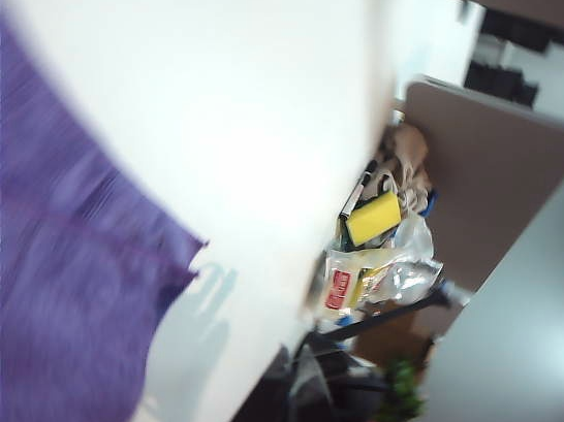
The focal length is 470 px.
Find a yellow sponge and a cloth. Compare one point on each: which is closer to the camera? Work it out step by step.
Yellow sponge: pixel (375, 218), depth: about 86.1 cm
Cloth: pixel (95, 260), depth: about 27.8 cm
Depths: 27.8 < 86.1
Closer: cloth
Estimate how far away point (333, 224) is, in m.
0.806
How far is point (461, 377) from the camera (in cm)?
465.2
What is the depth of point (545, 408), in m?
4.514
